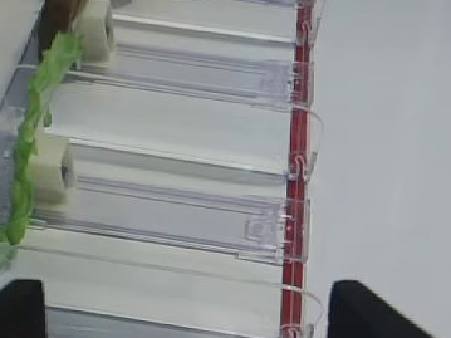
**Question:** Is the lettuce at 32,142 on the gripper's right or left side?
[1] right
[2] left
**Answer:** 2

